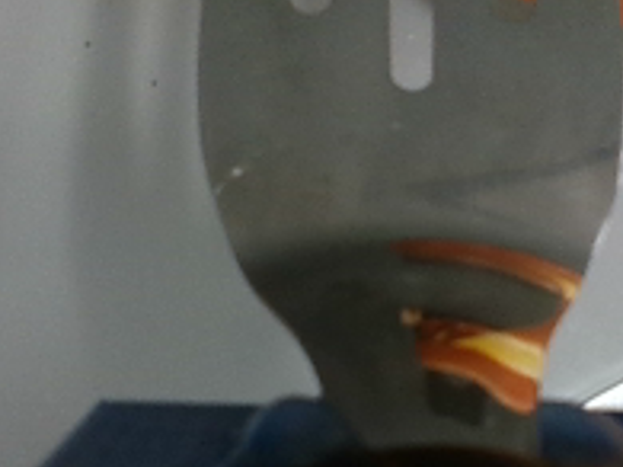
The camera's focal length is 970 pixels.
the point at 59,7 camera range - 18 cm
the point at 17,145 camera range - 17 cm
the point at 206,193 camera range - 17 cm
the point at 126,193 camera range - 17 cm
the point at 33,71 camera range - 18 cm
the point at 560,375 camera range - 17 cm
